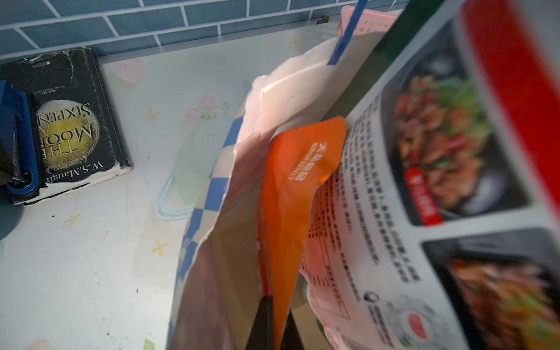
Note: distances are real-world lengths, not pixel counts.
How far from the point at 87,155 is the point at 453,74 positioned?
1.358 feet

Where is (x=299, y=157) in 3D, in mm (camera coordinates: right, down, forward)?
(14, -16, 111)

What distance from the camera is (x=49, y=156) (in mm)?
289

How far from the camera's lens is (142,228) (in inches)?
12.03

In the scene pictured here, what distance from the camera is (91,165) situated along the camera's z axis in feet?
0.970

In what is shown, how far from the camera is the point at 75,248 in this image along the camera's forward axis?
28.8 cm

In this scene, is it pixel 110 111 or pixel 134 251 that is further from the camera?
pixel 110 111

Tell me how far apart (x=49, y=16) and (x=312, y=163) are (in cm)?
46.4

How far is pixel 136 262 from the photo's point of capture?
29.6 centimetres

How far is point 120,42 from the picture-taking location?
1.168 feet

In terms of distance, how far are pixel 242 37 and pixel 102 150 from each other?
13.04 inches

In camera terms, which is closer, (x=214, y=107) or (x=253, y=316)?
(x=253, y=316)

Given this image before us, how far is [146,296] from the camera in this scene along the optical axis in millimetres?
289

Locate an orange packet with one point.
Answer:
[290, 194]

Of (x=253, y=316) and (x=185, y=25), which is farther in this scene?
(x=185, y=25)

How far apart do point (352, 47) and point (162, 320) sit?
0.374 metres

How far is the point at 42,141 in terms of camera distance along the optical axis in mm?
291

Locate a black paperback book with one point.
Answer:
[72, 121]

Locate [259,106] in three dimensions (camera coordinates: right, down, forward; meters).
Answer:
(-0.009, -0.044, 0.112)
